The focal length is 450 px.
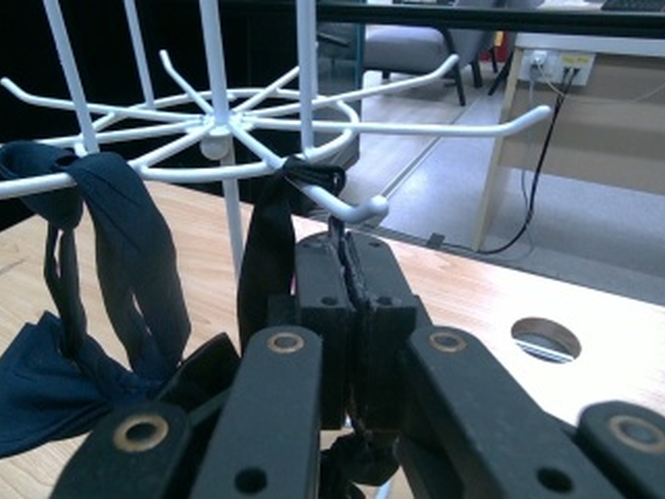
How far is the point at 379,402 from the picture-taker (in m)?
0.083

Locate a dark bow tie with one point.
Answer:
(42, 387)

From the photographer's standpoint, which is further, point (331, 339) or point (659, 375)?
point (659, 375)

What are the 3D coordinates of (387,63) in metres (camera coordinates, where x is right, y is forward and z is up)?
(0.349, 2.926, 1.197)

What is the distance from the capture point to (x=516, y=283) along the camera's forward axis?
1.365 feet

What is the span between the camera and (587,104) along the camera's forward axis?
1.225m

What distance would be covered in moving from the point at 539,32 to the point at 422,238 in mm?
894

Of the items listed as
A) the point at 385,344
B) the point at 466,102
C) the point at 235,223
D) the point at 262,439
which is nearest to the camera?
the point at 262,439

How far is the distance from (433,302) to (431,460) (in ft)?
1.076

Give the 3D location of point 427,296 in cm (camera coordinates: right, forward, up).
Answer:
(8.1, 39.9, -4.1)

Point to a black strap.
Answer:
(273,250)

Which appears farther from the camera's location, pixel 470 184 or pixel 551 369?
pixel 470 184

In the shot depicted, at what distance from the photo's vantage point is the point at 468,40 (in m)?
2.864

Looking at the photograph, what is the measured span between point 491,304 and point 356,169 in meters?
1.870

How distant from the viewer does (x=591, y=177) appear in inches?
52.29

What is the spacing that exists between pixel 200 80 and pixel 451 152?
149.7 centimetres

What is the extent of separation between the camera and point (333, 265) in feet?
0.311

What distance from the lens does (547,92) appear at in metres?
1.242

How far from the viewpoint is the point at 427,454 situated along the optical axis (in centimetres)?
7.3
